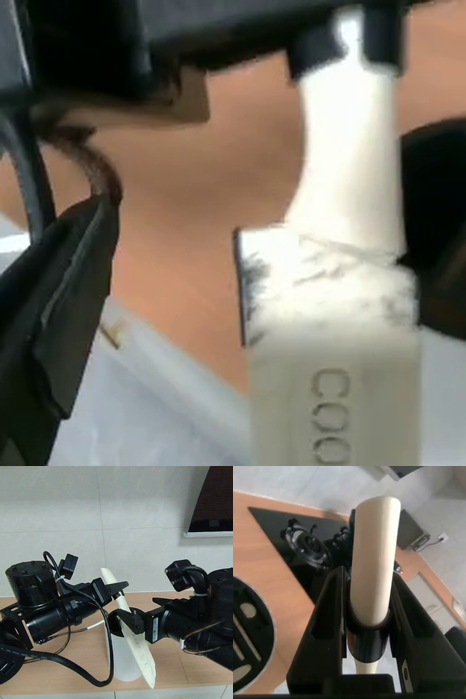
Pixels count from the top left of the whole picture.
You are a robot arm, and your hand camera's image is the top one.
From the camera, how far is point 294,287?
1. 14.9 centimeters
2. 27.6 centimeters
1
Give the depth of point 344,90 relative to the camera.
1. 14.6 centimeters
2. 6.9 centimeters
1
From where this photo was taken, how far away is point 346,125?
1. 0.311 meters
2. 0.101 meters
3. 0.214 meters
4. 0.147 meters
4
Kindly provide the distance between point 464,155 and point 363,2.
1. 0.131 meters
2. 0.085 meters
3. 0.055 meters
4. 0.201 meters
4
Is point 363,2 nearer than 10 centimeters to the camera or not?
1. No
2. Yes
1
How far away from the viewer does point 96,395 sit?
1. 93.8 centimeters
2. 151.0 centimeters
2
